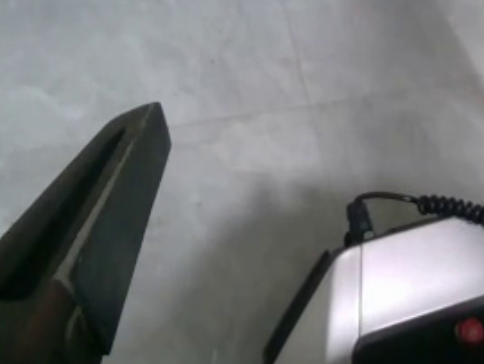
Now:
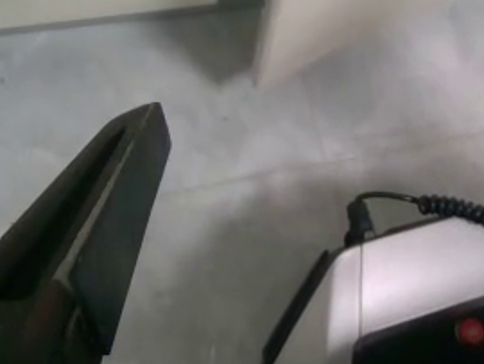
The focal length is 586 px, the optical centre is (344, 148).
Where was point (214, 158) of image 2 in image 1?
[201, 99]
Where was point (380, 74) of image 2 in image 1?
[364, 23]
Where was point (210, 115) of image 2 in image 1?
[198, 58]
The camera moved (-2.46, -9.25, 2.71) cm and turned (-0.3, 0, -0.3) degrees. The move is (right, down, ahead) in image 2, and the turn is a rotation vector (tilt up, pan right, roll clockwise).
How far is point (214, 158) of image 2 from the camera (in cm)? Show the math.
Same point in image 1: (201, 99)
Lens distortion: small
With the camera's turn undone = (201, 99) rotated by (0.3, 0, 0.3) degrees = (201, 95)
Parallax in y = 95 - 158 = -63 px
Pixels from centre = 95 - 148 = -53 px
Depth = (focal length * move down - pixels from centre * move ahead) / parallax = (586 * (-9.25) - (-53) * 2.71) / (-63) = (-5420.5 - (-143.63)) / (-63) = -5276.87 / (-63) = 83.8 cm
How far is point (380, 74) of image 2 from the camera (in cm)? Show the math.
Same point in image 1: (364, 23)
Lens distortion: small
With the camera's turn undone = (364, 23) rotated by (0.3, 0, 0.3) degrees = (365, 20)
Parallax in y = 20 - 74 = -54 px
Pixels from centre = 20 - 148 = -128 px
Depth = (focal length * move down - pixels from centre * move ahead) / parallax = (586 * (-9.25) - (-128) * 2.71) / (-54) = (-5420.5 - (-346.88)) / (-54) = -5073.62 / (-54) = 94.0 cm
